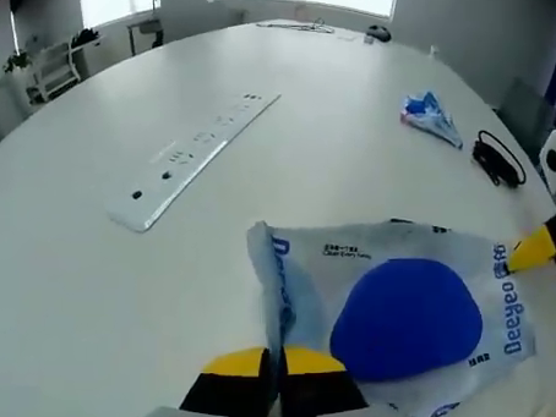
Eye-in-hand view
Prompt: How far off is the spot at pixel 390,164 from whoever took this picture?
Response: ~27 centimetres.

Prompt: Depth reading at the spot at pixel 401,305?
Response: ~13 centimetres.

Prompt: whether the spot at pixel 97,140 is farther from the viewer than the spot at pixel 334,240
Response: Yes.

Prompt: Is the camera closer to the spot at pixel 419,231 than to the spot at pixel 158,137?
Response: Yes.

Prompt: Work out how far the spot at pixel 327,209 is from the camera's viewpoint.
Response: ~21 centimetres.

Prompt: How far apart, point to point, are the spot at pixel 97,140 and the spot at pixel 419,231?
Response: ~38 centimetres.

